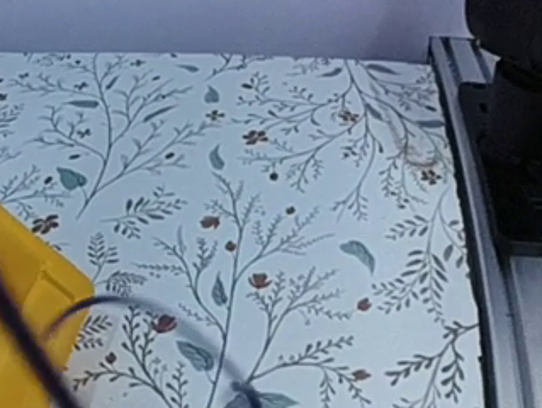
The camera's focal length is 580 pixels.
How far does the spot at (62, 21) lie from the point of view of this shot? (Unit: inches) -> 24
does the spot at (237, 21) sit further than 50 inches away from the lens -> no
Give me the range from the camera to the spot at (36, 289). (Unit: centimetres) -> 24
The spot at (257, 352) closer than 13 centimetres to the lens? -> no
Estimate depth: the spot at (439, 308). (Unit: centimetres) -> 29
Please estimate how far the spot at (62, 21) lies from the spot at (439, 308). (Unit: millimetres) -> 514
